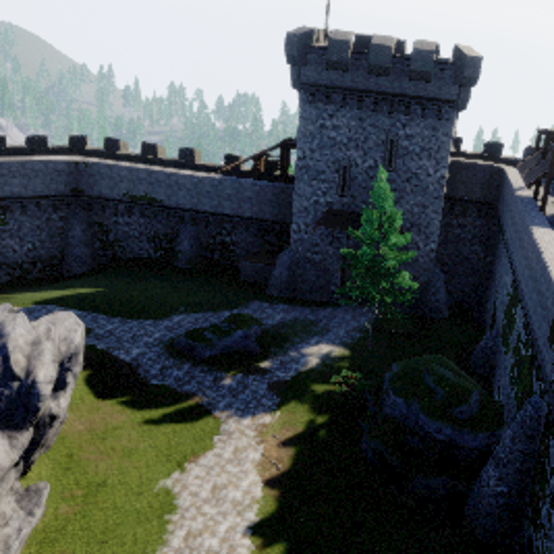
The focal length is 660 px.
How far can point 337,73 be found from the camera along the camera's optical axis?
135 ft

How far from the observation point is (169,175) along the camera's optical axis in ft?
164

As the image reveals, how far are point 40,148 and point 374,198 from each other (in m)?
30.0

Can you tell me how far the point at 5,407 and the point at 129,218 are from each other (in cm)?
2990

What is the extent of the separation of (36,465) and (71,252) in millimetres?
28561

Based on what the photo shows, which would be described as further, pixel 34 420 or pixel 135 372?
pixel 135 372

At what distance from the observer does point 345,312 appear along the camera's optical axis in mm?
44399

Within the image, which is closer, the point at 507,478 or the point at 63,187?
the point at 507,478

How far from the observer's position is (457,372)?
31.8 metres

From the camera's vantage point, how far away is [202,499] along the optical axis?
84.5 ft

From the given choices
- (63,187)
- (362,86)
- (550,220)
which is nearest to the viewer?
(550,220)

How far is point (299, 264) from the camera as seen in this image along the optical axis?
151 ft

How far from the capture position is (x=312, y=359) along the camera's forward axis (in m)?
37.1

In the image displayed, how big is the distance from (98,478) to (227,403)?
7.86 meters

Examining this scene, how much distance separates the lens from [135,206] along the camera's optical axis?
51.4 metres

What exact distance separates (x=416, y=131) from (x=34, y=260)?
29.7 m

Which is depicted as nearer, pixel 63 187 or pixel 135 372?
pixel 135 372

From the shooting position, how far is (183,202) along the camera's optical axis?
5025 cm

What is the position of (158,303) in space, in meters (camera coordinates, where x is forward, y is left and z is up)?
(43.50, 7.07, -1.76)

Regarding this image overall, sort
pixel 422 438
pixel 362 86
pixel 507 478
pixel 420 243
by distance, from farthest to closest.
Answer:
pixel 420 243
pixel 362 86
pixel 422 438
pixel 507 478

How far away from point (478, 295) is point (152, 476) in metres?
28.4

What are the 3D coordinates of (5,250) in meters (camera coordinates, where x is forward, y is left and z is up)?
(51.43, 18.88, 1.82)

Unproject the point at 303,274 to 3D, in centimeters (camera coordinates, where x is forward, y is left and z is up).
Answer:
(4612, -215, 11)
